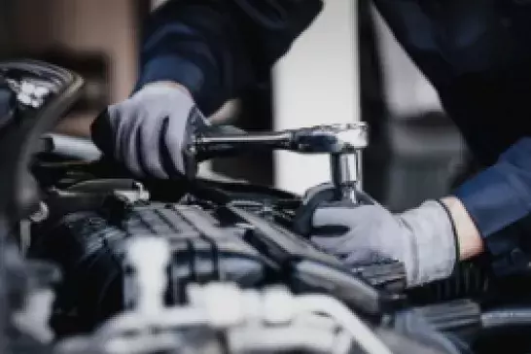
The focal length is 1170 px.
How long is the glove cuff at x=430, y=243 in actual size? Reply in plain English.
Measured along its longest side, the glove cuff at x=430, y=243 is about 0.09 m.

Need depth of the gray work glove at x=386, y=236 from the camera. Reply in plain English.
The distance from the camera to the gray work glove at x=386, y=236 is 1.24 m.

